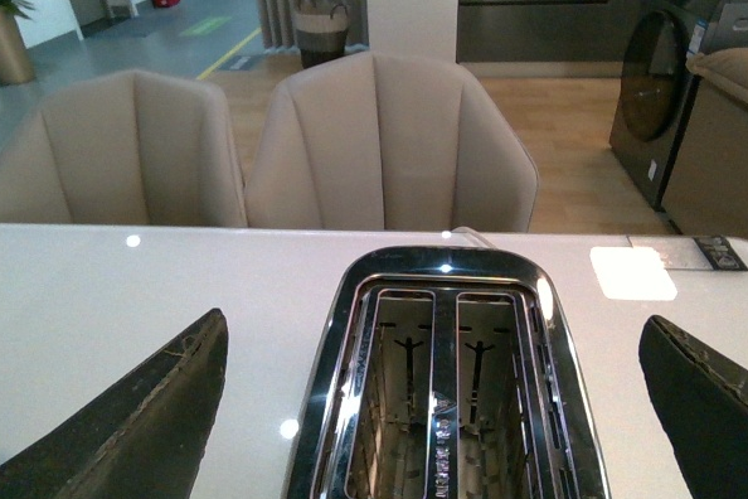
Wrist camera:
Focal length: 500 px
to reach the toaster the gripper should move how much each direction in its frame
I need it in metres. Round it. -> right 0.02 / down 0.15 / forward 0.11
